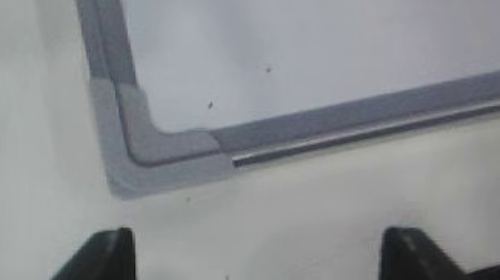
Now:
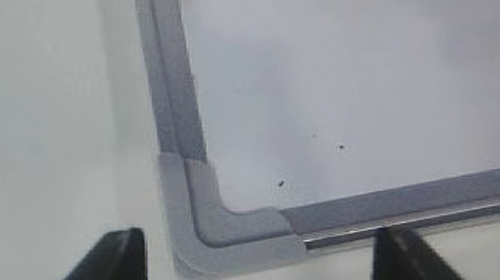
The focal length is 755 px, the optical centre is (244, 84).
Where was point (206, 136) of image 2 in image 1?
[137, 60]
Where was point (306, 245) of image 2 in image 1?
[235, 163]
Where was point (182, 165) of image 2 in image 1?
[113, 90]
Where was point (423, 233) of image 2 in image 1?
[344, 147]
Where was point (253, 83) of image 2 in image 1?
[181, 8]
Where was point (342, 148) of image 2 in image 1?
[268, 69]
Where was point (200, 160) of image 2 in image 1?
[131, 85]
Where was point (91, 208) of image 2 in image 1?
[25, 133]
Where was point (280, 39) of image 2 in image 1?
out of view
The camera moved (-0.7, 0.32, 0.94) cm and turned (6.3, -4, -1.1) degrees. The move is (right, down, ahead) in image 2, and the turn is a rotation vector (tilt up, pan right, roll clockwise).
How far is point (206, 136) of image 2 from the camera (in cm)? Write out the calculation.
In image 1: (137, 60)
Lens distortion: small
Without the rotation = (137, 60) rotated by (-6.3, 4, 1.1) degrees = (190, 142)
Parallax in x = 190 - 206 = -16 px
Pixels from centre = 190 - 244 = -54 px
Depth = (focal length * move right - pixels from centre * move ahead) / parallax = (755 * (-0.7) - (-54) * 0.94) / (-16) = (-528.5 - (-50.76)) / (-16) = -477.74 / (-16) = 29.9 cm
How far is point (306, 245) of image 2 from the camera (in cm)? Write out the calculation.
In image 1: (235, 163)
Lens distortion: small
Without the rotation = (235, 163) rotated by (-6.3, 4, 1.1) degrees = (286, 249)
Parallax in x = 286 - 306 = -20 px
Pixels from centre = 286 - 244 = 42 px
Depth = (focal length * move right - pixels from centre * move ahead) / parallax = (755 * (-0.7) - 42 * 0.94) / (-20) = (-528.5 - 39.48) / (-20) = -567.98 / (-20) = 28.4 cm
